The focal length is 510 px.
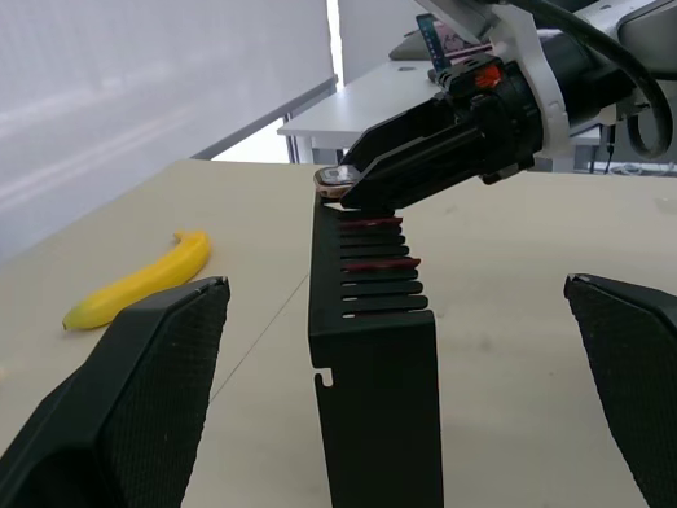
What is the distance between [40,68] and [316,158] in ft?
1.906

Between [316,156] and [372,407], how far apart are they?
1045 mm

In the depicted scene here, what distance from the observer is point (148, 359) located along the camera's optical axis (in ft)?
0.224

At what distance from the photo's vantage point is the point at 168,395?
0.242 feet

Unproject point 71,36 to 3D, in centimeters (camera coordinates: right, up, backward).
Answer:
(-43.5, 35.3, -83.4)

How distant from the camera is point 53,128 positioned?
83.2 cm

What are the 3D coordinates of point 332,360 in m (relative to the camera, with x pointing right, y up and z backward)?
(-0.002, -0.040, -0.193)

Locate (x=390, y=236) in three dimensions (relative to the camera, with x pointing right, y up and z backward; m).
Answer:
(0.024, 0.008, -0.234)

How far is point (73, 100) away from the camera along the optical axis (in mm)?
852

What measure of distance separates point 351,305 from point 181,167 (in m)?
0.752

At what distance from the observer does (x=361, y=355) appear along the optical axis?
19.2cm

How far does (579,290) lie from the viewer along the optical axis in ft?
0.318

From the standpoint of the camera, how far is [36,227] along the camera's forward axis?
82.5 centimetres

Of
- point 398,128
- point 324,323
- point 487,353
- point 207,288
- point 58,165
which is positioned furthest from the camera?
point 58,165

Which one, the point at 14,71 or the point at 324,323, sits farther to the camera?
the point at 14,71

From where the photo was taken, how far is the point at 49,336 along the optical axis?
49.3cm

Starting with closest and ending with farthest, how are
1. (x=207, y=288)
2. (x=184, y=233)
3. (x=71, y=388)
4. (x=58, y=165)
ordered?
(x=71, y=388) < (x=207, y=288) < (x=184, y=233) < (x=58, y=165)

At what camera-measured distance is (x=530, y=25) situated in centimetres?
21.6

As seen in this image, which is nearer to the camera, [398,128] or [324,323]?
[324,323]

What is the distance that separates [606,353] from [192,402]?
0.232 feet

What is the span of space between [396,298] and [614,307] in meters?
0.120

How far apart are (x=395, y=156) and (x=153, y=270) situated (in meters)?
0.352

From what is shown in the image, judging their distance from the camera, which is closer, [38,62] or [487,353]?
[487,353]
